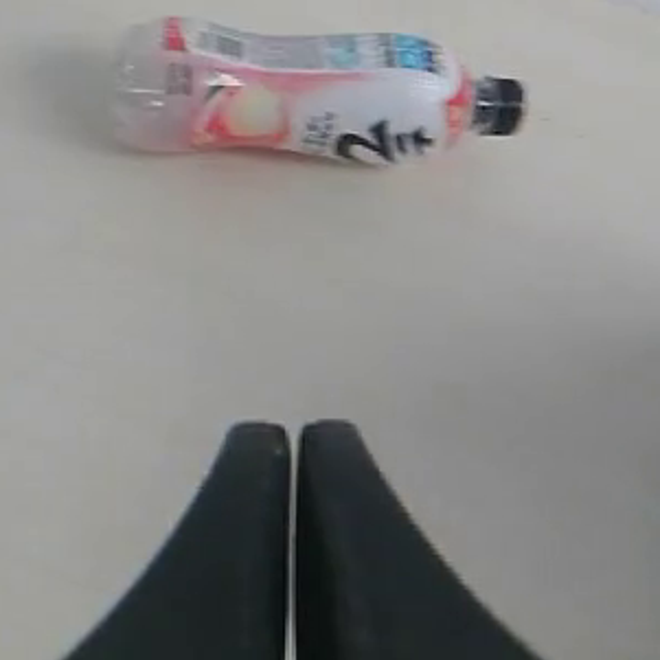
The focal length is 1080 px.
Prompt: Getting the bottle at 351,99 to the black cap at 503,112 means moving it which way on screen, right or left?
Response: right

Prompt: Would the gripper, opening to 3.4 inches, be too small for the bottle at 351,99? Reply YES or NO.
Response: NO

